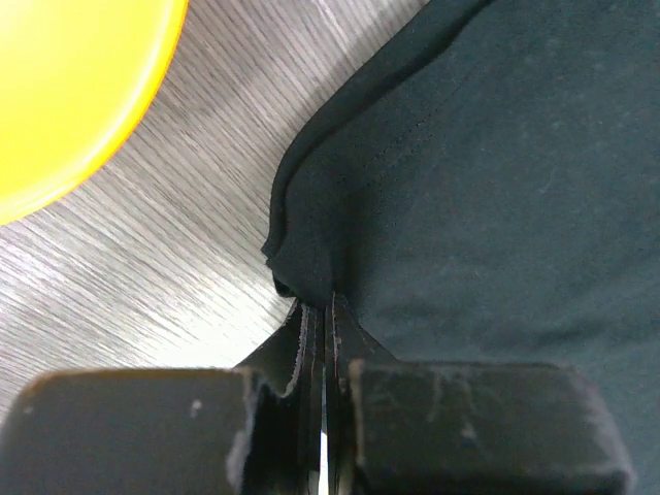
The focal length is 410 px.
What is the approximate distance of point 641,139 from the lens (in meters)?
0.154

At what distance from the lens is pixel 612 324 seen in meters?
0.206

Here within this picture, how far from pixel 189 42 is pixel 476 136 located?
98 millimetres

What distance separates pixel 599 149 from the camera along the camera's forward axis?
155mm

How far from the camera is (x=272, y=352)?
8.7cm

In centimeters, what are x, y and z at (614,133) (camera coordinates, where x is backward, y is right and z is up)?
(-15.2, 10.7, 4.4)

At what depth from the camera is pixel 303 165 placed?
0.134 meters

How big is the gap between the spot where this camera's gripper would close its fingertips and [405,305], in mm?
43

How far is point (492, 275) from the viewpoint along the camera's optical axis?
0.177 m

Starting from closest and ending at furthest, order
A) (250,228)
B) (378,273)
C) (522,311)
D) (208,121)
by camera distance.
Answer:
(208,121) → (250,228) → (378,273) → (522,311)

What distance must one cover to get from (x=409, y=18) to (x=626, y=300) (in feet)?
0.578

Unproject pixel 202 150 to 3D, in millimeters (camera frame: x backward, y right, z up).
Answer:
(-125, -40, 31)

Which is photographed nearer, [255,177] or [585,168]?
[255,177]

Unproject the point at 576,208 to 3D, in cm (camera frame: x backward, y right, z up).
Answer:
(-16.8, 10.3, 1.7)

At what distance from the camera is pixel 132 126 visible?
0.064m

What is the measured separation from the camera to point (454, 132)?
0.460 feet

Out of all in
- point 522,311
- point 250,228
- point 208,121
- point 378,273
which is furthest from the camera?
point 522,311

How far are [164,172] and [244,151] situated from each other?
2.6cm

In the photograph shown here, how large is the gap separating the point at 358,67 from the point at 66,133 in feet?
0.277

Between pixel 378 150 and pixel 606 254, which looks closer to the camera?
pixel 378 150

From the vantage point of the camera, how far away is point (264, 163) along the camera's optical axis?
13.1 centimetres

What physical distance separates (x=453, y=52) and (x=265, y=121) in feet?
0.203

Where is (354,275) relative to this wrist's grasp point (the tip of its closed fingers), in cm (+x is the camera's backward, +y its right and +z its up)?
(-1.2, 1.3, 0.8)

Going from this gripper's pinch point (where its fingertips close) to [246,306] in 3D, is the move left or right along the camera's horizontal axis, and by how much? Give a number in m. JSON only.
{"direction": "left", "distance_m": 0.030}

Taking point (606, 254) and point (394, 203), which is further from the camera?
point (606, 254)

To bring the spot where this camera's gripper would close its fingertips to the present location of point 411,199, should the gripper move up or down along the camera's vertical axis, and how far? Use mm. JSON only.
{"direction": "up", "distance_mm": 37}

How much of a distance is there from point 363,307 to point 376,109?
0.080m
